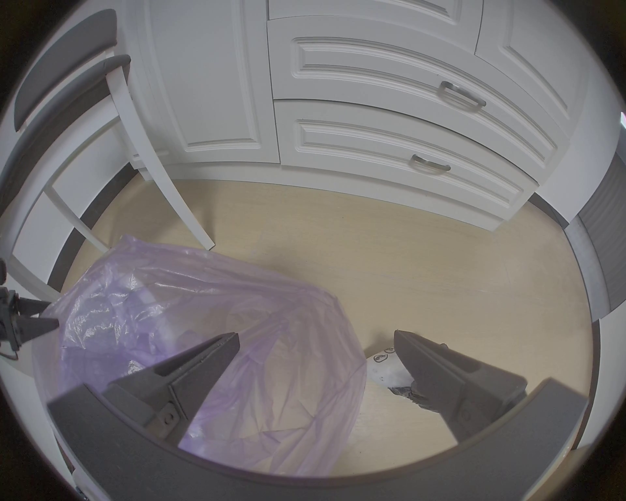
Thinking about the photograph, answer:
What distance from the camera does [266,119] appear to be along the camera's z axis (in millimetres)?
345

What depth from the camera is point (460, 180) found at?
351mm

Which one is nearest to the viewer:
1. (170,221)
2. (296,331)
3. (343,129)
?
(296,331)

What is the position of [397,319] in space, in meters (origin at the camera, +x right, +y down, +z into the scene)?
(0.175, 0.140, 0.313)

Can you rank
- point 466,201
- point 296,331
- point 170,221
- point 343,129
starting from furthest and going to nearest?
1. point 170,221
2. point 466,201
3. point 343,129
4. point 296,331

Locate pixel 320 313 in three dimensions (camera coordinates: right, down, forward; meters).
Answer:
(0.016, 0.123, 0.321)

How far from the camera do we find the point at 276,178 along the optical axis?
51.3 centimetres

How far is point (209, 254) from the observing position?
38.3 centimetres

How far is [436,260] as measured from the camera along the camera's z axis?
0.389 m

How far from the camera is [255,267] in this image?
1.212 ft

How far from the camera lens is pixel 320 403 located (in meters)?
0.226

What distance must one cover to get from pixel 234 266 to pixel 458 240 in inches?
25.20

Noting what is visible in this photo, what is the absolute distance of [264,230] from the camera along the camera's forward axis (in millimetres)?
430

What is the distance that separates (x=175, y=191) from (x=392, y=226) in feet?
1.688

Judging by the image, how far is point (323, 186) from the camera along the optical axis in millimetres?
504

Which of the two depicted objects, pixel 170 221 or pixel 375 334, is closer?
pixel 375 334

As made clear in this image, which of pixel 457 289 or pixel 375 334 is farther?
pixel 457 289

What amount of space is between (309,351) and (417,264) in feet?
1.060

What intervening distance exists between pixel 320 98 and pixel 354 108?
0.075 metres

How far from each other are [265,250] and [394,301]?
0.315 meters

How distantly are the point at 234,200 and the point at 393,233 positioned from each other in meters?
0.483

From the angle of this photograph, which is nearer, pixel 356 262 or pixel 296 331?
pixel 296 331

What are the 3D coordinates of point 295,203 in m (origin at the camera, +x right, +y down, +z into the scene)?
(-0.051, -0.139, 0.486)
